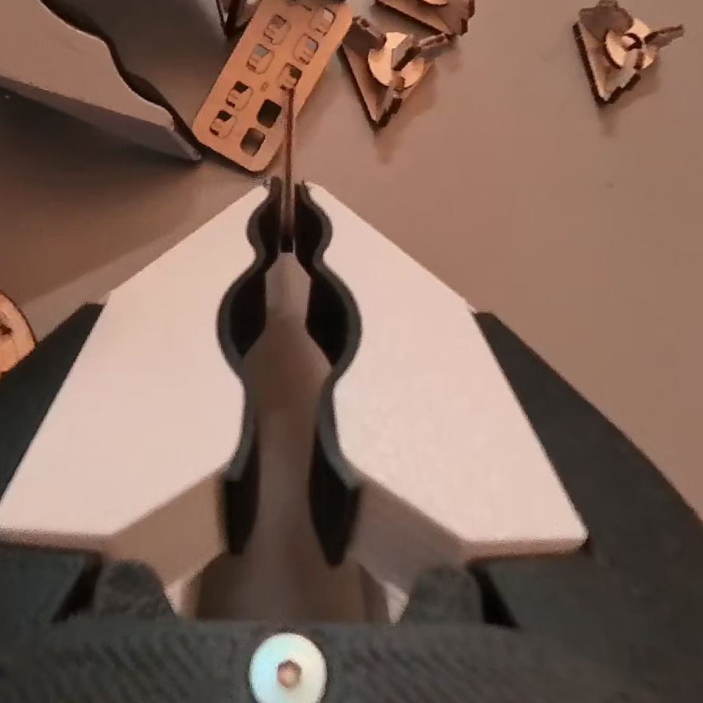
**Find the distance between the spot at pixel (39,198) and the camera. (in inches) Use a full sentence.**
The range from the camera to the spot at pixel (39,198) is 6.4 inches.

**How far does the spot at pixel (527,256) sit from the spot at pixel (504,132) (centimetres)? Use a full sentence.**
The distance of the spot at pixel (504,132) from the spot at pixel (527,256) is about 4.1 centimetres.

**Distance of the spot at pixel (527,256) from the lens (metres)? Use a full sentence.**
The camera sees the spot at pixel (527,256) at a depth of 0.200 metres.

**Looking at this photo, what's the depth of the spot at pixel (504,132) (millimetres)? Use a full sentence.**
From the viewpoint of this photo, the spot at pixel (504,132) is 196 millimetres away.

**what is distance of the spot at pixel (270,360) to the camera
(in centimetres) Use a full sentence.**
In this image, the depth of the spot at pixel (270,360) is roughly 18.2 centimetres.

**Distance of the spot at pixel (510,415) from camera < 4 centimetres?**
No

